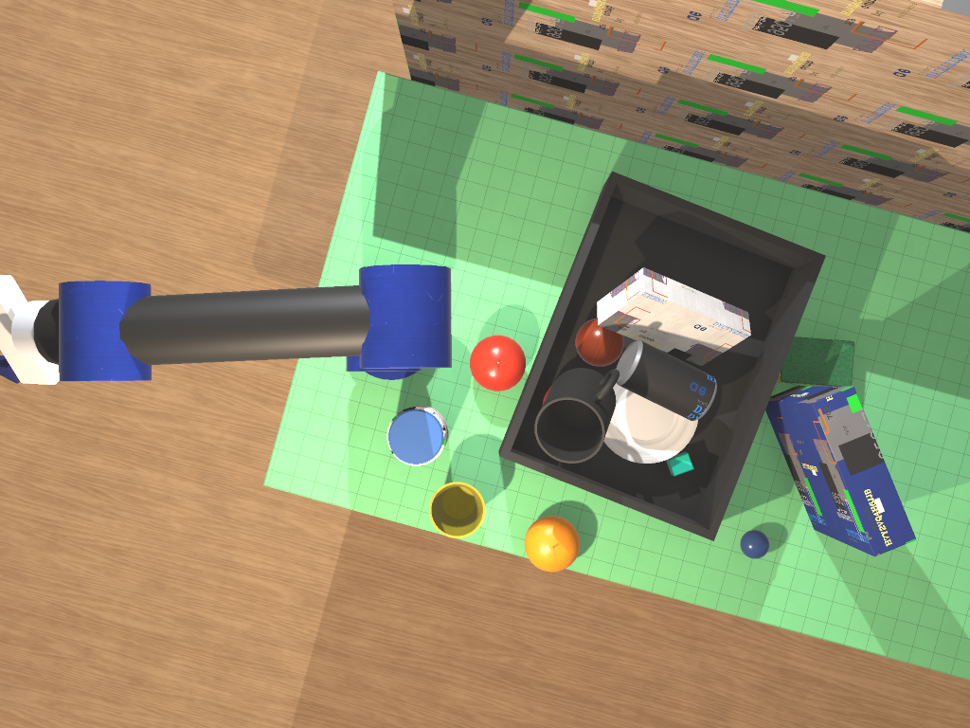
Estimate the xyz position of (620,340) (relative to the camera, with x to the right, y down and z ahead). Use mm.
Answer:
(184, -31, 1687)

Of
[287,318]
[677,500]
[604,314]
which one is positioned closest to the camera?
[287,318]

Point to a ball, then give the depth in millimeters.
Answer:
(599, 344), 1674 millimeters

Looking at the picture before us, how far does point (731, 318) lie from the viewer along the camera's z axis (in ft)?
5.391

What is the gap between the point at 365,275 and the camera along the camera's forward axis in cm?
127.6

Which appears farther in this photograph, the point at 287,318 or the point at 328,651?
the point at 328,651

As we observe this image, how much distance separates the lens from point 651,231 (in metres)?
1.742

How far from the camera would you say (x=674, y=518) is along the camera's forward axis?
1.619 meters

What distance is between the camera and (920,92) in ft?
5.046

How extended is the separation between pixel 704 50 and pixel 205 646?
5.499 feet

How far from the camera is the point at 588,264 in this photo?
5.714 feet

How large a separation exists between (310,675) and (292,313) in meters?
1.535

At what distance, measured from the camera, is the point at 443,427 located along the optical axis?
5.360 feet

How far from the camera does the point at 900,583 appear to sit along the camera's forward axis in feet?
5.700

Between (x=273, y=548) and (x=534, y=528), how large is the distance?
3.577 feet

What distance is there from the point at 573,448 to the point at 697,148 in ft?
2.534

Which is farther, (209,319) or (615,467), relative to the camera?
(615,467)

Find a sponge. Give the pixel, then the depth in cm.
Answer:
(818, 362), 170.5 cm

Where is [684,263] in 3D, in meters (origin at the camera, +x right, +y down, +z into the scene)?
(0.279, -0.140, 1.742)
